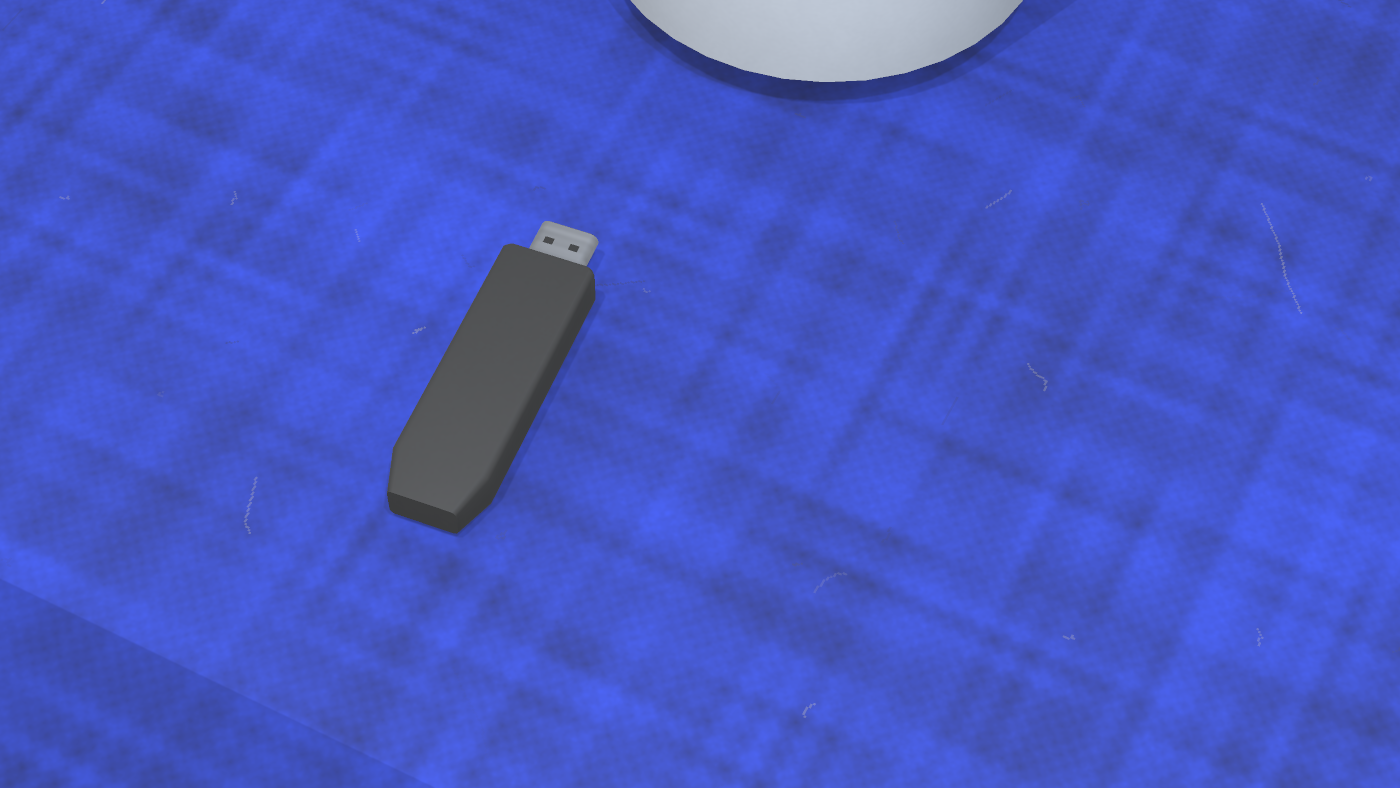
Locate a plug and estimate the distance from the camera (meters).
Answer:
[492,379], 0.312 meters

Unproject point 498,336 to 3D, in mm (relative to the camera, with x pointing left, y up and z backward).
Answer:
(26, 7, -316)

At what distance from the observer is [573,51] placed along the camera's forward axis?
0.355 m

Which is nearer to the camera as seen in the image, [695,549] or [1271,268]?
[695,549]

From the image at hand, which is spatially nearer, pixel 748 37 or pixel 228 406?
pixel 228 406

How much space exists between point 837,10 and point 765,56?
0.047 ft

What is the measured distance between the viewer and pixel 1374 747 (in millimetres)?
291

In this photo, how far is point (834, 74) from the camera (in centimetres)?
34.2

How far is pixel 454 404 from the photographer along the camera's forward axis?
310mm

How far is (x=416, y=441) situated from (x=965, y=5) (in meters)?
0.100

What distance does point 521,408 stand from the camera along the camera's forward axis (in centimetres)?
31.0

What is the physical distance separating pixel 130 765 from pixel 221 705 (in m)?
0.013

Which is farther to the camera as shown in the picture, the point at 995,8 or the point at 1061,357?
the point at 995,8

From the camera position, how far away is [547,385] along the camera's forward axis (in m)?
0.317

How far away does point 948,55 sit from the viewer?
346 millimetres

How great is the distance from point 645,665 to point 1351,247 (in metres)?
0.117

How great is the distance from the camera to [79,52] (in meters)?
0.354

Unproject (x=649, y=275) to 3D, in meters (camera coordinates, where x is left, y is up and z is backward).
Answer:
(0.007, 0.016, -0.331)
